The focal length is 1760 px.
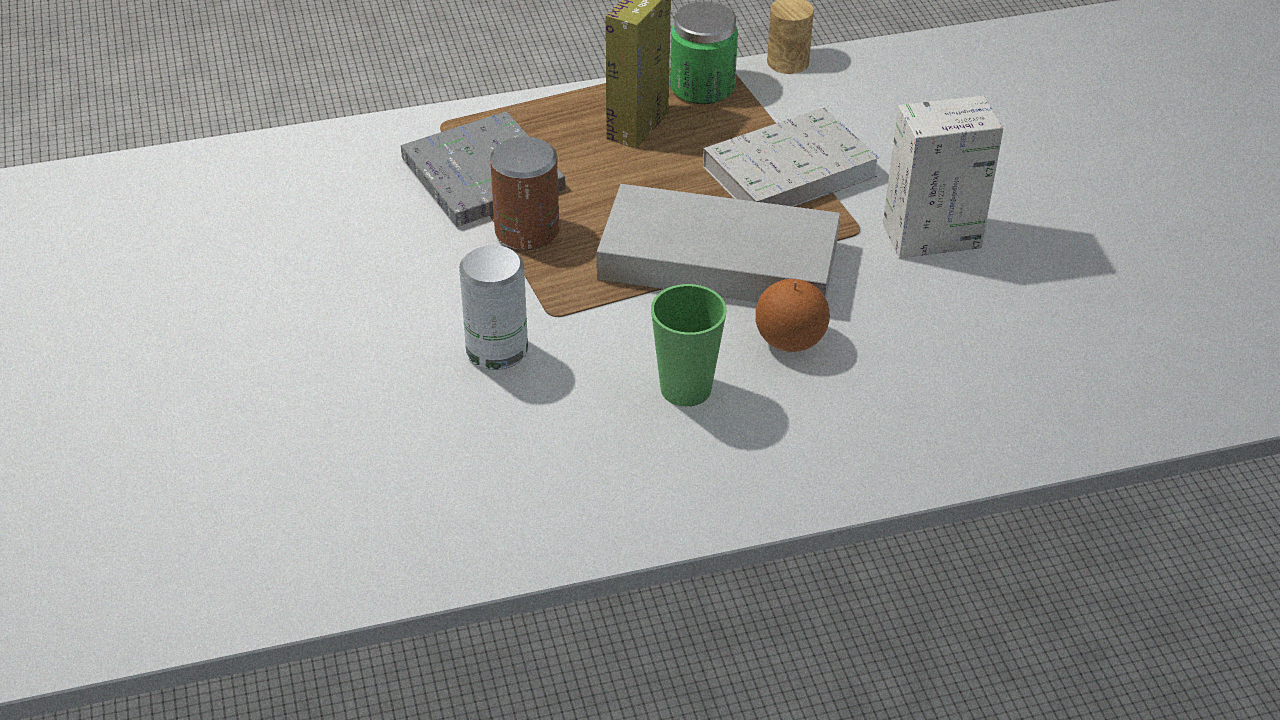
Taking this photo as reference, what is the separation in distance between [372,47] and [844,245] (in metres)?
1.652

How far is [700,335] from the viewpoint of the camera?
1.735m

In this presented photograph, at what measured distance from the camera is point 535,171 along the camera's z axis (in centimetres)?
192.0

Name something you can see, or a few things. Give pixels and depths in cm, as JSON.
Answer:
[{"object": "book", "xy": [791, 160], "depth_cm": 207.2}]

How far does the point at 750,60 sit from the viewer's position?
89.70 inches

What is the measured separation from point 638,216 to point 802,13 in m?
0.418

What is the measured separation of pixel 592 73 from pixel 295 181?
1338 mm

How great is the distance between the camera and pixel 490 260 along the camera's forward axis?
179.5 cm

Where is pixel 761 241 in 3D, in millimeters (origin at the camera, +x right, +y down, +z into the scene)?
(134, -131, 1943)

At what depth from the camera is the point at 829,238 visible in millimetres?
1948

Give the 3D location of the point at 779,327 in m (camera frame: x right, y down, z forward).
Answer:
(0.145, -0.034, 1.833)

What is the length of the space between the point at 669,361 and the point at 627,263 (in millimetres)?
198

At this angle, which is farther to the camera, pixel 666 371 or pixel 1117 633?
pixel 1117 633

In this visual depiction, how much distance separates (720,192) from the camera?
6.801 ft

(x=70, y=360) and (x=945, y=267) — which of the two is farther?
(x=945, y=267)

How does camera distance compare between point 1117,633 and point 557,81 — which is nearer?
point 1117,633

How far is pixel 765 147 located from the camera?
2.090 meters

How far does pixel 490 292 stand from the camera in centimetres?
177.4
